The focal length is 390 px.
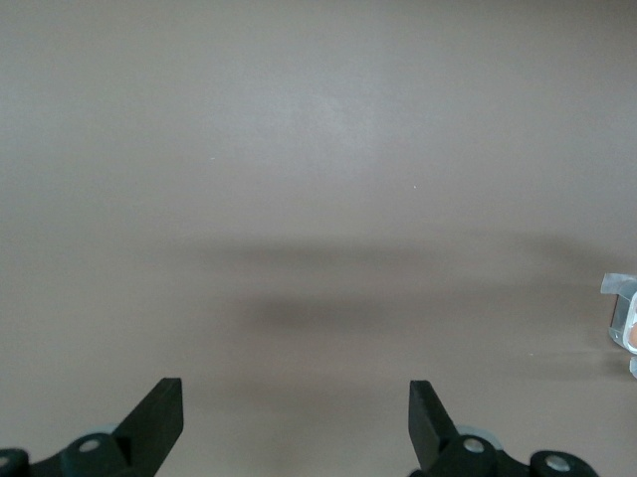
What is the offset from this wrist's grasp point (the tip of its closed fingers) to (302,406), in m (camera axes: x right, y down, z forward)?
(-0.019, 0.187, 0.418)

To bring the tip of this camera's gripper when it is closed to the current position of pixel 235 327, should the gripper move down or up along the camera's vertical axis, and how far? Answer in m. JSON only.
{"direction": "down", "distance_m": 0.061}

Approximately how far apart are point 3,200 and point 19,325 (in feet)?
0.60

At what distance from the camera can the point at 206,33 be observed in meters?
0.49

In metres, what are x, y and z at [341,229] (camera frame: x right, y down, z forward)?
(0.028, -0.019, 0.537)

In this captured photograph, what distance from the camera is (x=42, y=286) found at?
54.7 centimetres

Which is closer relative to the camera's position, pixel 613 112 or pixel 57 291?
pixel 613 112

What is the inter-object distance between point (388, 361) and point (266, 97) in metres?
0.41

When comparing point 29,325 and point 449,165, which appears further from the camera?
point 29,325

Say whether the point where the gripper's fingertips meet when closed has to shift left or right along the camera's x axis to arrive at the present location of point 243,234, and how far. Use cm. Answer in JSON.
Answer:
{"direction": "left", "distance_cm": 9.8}

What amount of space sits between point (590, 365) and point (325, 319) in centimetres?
40.6

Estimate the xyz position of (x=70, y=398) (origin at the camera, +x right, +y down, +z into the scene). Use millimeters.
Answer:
(-379, 236, 577)

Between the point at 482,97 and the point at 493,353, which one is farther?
the point at 493,353

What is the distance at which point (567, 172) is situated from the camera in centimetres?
52.6

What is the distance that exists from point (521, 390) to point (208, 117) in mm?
601

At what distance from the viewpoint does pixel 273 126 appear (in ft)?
1.68

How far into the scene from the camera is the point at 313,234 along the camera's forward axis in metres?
0.54

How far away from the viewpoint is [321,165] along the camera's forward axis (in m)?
0.52

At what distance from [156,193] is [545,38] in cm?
55.4

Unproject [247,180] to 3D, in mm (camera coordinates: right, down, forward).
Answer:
(-101, -85, 524)

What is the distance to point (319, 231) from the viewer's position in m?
0.54

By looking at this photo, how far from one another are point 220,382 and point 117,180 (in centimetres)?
32.4

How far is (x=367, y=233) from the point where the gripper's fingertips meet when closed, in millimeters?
389

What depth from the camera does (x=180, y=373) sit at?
571 millimetres

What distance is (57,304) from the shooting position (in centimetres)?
55.2
